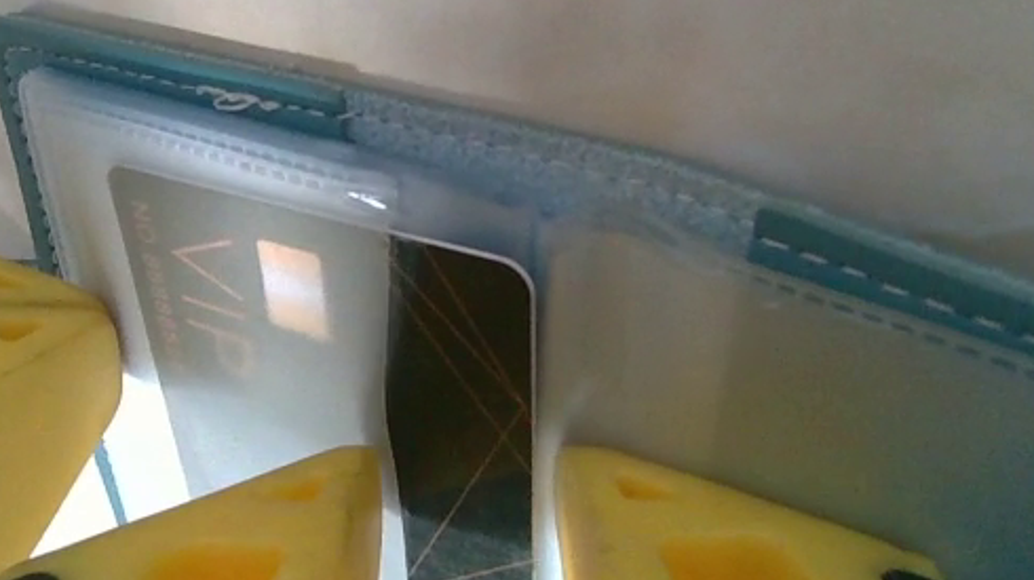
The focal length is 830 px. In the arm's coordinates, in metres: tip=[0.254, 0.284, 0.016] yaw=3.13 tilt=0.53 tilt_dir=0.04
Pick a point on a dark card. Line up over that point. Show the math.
Dark card: at (463, 374)
Where the gripper would land: (475, 480)
Gap right in the image ≈ -0.002 m
Gap up in the image ≈ 0.014 m
Image right, in the arm's axes = (cos(yaw), sin(yaw)) = (cos(3.13), sin(3.13)) = (-1.000, 0.012)
Image up, in the arm's axes = (-sin(yaw), cos(yaw)) = (-0.012, -1.000)
Move = gap right × image right + gap up × image up = -0.002 × (-1.000, 0.012) + 0.014 × (-0.012, -1.000) = (0.002, -0.014) m
New position = tip + move = (0.254, 0.284) + (0.002, -0.014) = (0.256, 0.270) m
Length of the move = √(0.002² + (-0.014)²) = 0.014 m
Already lined up (within 0.02 m)? 0.014 < 0.02, so yes
